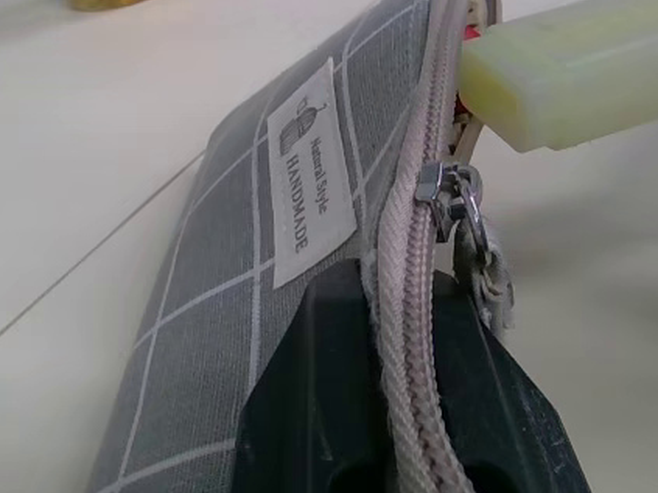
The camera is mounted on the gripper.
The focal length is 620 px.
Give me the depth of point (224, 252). The camera is 0.148 m from point (224, 252).
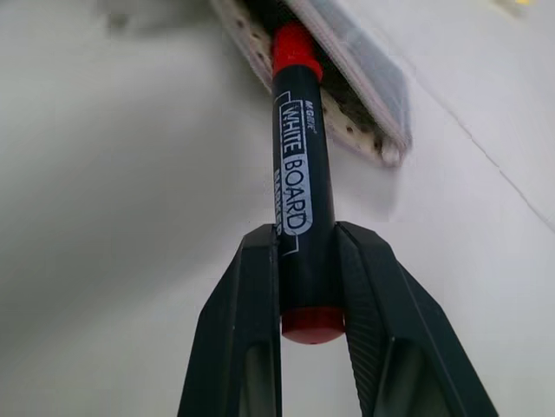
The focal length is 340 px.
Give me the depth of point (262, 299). The camera is 0.064 m from point (262, 299).
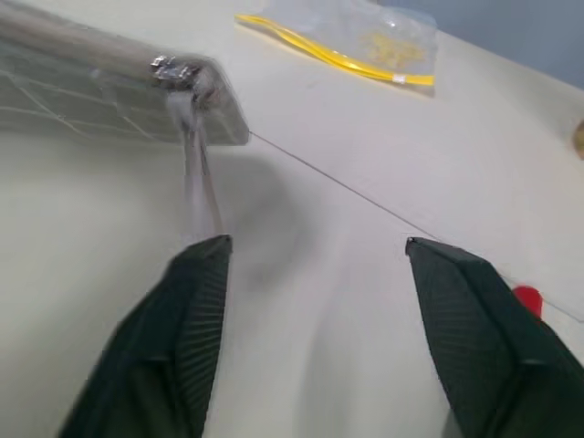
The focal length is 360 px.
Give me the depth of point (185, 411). The camera is 0.062 m from point (185, 411).
